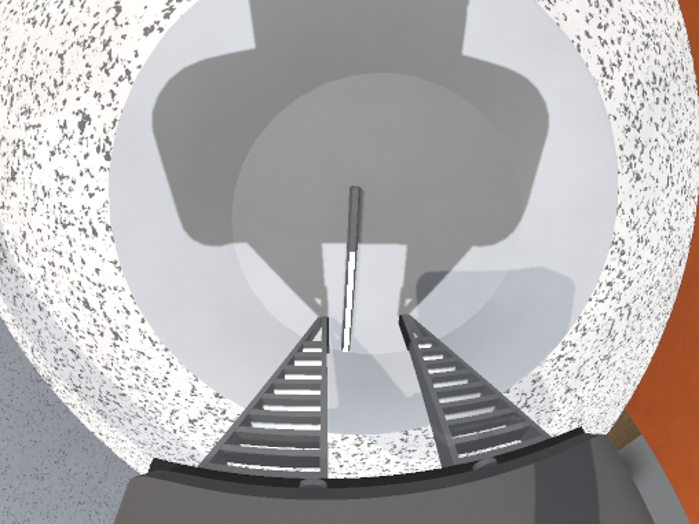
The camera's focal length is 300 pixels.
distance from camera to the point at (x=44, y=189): 3.3 inches
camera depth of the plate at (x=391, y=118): 3.3 inches
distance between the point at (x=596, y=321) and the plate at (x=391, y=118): 6.5 inches
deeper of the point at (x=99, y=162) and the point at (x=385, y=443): The point at (x=385, y=443)
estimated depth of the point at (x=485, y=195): 3.8 inches
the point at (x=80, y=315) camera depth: 4.5 inches
